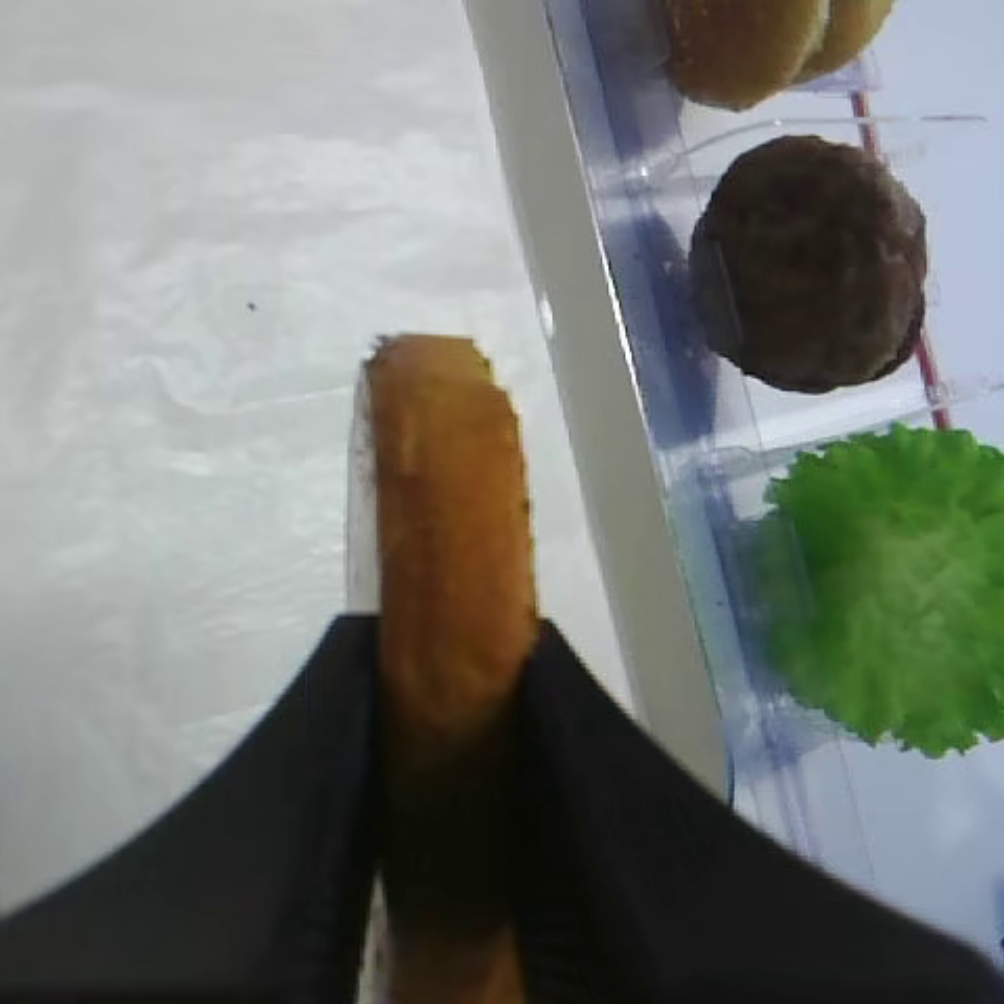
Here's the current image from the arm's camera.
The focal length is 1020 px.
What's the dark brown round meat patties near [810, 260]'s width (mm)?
85 mm.
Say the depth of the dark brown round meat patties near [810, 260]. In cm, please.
34 cm.
